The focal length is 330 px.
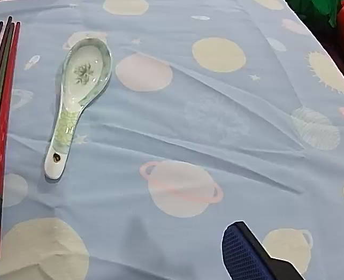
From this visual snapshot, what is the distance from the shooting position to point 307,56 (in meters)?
0.34

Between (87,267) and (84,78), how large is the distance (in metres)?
0.15

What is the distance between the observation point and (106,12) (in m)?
0.33

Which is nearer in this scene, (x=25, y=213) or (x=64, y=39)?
(x=25, y=213)

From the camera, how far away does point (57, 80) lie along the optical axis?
251 millimetres

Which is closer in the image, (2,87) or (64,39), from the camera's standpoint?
(2,87)

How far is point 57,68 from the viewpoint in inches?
10.27

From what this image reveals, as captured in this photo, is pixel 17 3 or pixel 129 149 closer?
pixel 129 149

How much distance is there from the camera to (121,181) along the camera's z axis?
202mm

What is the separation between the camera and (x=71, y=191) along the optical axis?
191 mm

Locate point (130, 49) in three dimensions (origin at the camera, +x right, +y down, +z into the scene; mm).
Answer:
(-36, -81, 289)

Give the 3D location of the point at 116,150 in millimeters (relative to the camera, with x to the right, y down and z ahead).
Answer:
(-37, 7, 217)

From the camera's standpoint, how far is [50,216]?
0.584 ft

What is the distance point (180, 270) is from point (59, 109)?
14.0 centimetres

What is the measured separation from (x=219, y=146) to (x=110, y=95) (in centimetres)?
9.1

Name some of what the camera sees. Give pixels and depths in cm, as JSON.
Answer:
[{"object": "blue tablecloth", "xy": [196, 120], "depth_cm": 24.6}]

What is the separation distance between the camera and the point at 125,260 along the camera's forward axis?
17.1 centimetres

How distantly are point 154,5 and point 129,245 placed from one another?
0.893ft
